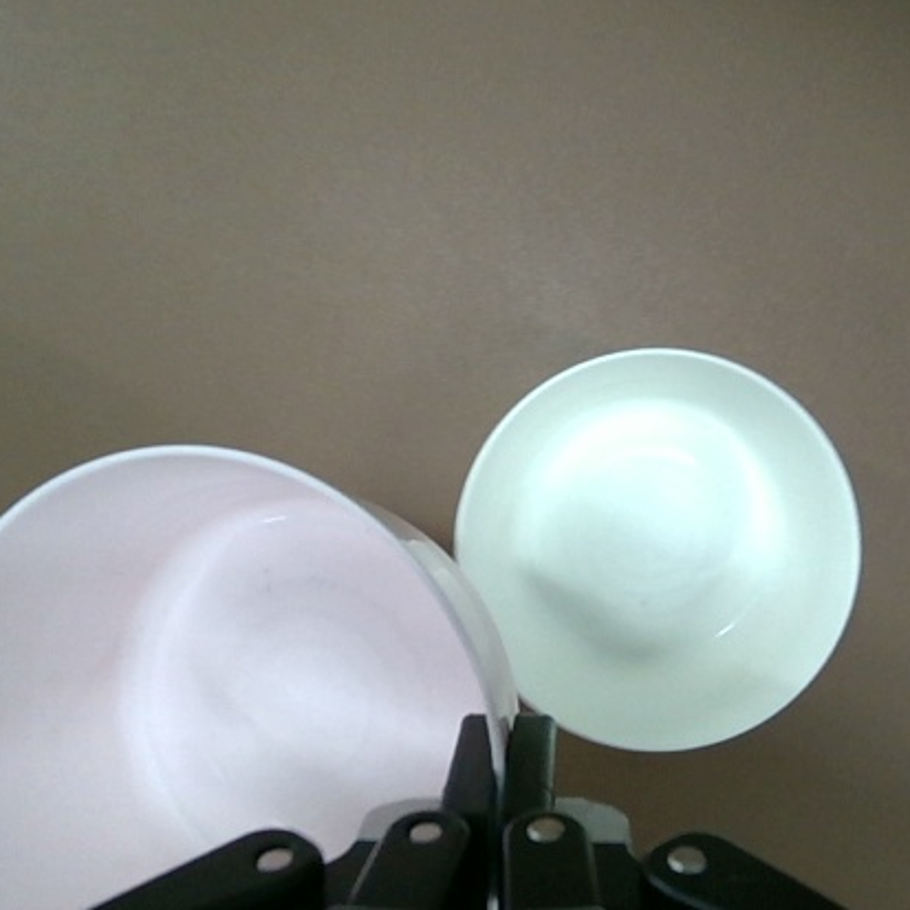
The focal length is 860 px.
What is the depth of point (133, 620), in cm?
18.9
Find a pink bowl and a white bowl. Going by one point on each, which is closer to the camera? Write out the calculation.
Pink bowl: at (181, 677), depth ~ 19.6 cm
White bowl: at (657, 549), depth ~ 28.1 cm
Depths: 19.6 < 28.1
Closer: pink bowl
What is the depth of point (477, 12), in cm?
29.7
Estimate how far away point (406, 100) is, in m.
0.298
